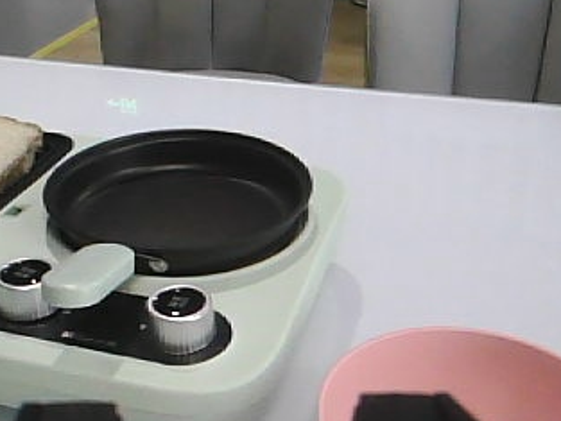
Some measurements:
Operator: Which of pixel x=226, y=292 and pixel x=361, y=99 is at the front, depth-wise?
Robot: Pixel x=226, y=292
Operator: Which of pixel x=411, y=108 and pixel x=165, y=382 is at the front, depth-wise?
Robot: Pixel x=165, y=382
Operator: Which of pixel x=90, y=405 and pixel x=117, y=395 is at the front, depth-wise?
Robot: Pixel x=90, y=405
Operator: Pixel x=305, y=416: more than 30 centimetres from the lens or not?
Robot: Yes
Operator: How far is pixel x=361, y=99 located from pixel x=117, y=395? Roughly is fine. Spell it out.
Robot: Fifty-four centimetres
